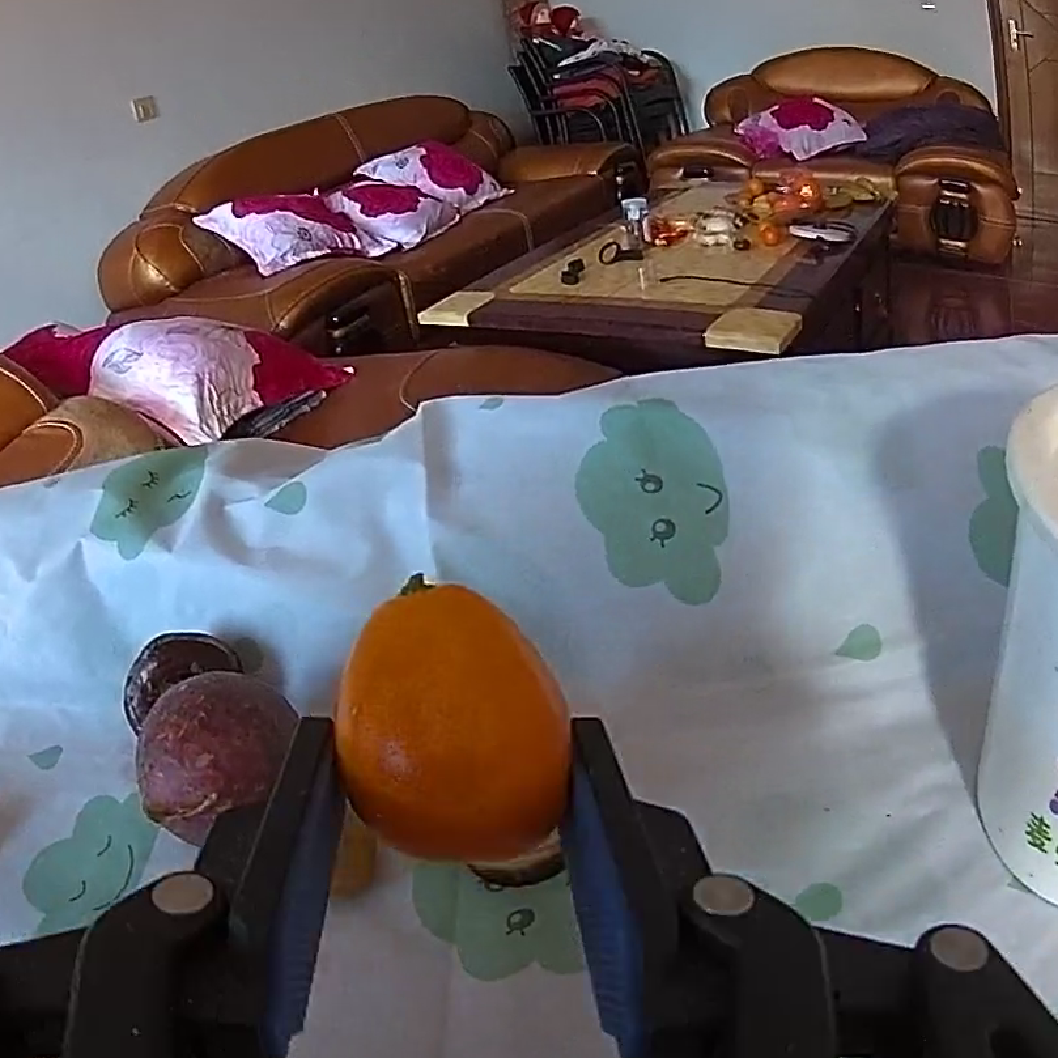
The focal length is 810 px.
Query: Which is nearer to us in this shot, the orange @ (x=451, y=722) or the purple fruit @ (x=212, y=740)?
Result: The orange
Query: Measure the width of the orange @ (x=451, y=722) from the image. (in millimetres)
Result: Approximately 32 millimetres
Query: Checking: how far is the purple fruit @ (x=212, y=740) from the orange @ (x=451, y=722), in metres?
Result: Approximately 0.104 metres
